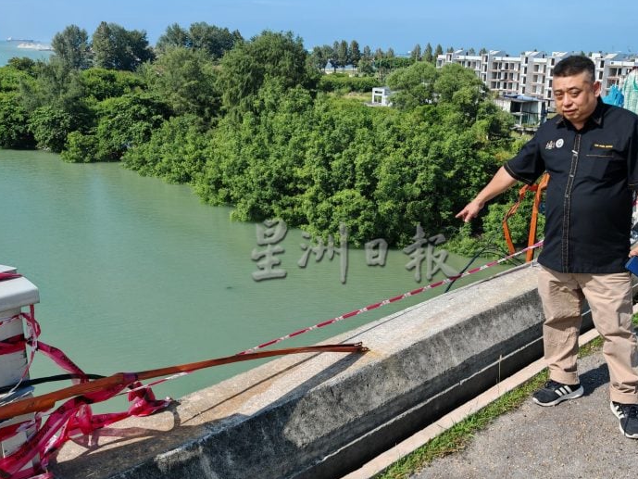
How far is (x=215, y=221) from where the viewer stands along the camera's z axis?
2178 centimetres

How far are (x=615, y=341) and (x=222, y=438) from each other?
195 centimetres

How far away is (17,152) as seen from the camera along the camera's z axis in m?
34.1

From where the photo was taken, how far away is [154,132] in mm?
32233

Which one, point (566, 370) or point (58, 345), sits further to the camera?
point (58, 345)

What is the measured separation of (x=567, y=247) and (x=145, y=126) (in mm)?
31936

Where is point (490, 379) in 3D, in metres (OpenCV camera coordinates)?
(0.99, 0.81, 3.84)

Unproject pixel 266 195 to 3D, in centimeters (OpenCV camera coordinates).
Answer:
(-165, -137, 2148)

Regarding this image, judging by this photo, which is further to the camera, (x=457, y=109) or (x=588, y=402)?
(x=457, y=109)

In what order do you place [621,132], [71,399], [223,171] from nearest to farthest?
[71,399] < [621,132] < [223,171]

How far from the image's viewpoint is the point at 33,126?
34.4 m

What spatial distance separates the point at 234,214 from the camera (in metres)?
21.7

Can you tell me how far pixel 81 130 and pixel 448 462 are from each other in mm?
34332

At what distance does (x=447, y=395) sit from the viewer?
3570 millimetres

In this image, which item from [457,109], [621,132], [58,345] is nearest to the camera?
[621,132]

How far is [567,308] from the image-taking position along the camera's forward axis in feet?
11.4

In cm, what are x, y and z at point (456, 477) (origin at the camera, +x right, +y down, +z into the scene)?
(61, 106, 298)

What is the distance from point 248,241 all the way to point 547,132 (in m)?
16.8

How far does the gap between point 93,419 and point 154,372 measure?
1.40ft

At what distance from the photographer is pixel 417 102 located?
44.4 meters

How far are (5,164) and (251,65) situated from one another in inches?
531

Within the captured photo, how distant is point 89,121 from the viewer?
35387mm

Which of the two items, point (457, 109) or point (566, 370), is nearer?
point (566, 370)
